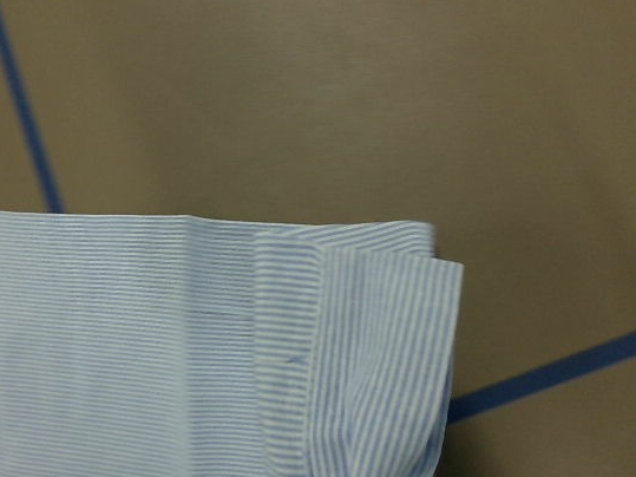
pixel 545,137 depth (from camera) (centimeters) = 26
pixel 600,90 depth value (centimeters) = 26
pixel 372,57 camera distance (centimeters) = 28
pixel 553,132 distance from lens (centimeters) = 26
pixel 269,306 depth (from camera) (centimeters) = 23
